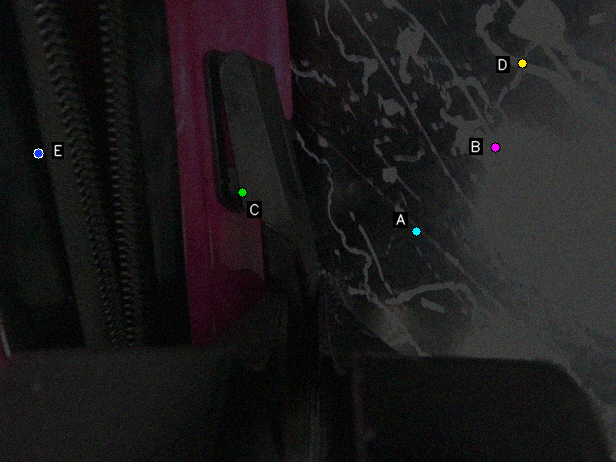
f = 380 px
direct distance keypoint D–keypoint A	8.0 cm.
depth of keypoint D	14.7 cm.
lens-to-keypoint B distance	15.6 cm.
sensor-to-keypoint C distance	11.9 cm.
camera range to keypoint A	17.4 cm.
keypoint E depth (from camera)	8.7 cm.
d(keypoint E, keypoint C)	5.3 cm.
